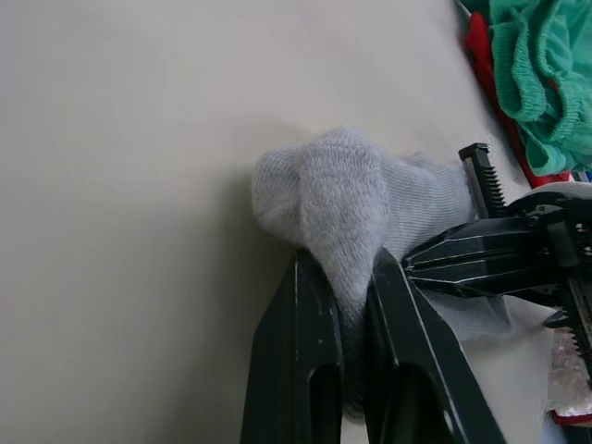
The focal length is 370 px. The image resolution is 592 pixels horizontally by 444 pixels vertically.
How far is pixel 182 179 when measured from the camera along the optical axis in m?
0.090

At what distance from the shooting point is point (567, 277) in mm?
148

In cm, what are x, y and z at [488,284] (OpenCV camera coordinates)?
(6.8, 2.2, 12.7)

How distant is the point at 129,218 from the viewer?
0.080 meters

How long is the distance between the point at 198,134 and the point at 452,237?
0.093 metres

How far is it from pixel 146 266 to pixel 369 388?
52 mm

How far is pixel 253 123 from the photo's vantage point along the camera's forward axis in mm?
111

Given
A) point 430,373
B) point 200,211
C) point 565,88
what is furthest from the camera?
point 565,88

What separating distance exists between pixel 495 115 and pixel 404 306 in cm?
31.7

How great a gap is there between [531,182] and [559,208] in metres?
0.243

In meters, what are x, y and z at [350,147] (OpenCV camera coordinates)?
(0.012, -0.016, 0.081)

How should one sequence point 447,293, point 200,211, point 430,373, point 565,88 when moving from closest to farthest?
1. point 430,373
2. point 200,211
3. point 447,293
4. point 565,88

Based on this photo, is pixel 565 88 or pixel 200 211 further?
pixel 565 88

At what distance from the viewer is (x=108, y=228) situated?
0.077 m

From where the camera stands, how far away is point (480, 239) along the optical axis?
13.3cm

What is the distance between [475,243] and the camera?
0.132m

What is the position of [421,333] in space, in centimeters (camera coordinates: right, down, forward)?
(2.1, 1.9, 6.2)

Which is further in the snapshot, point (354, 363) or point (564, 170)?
point (564, 170)

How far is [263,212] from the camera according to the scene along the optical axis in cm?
9.1

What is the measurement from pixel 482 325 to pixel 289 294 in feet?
0.346

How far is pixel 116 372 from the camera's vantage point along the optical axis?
0.070 m

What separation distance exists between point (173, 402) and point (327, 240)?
0.046 m

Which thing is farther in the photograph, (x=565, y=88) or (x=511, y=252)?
(x=565, y=88)
